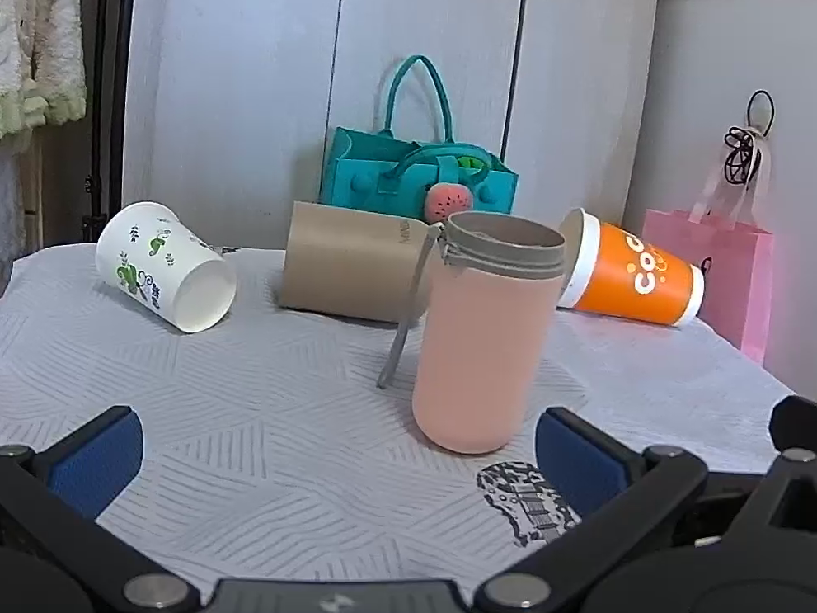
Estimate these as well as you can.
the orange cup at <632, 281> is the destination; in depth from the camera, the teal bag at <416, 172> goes closer
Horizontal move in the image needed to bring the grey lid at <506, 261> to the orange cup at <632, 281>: right.
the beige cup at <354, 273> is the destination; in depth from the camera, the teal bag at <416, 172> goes closer
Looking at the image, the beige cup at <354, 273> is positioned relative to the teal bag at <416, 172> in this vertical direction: down.
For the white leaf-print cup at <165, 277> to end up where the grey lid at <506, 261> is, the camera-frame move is 6.9 in right, 0.3 in up and 4.3 in back.
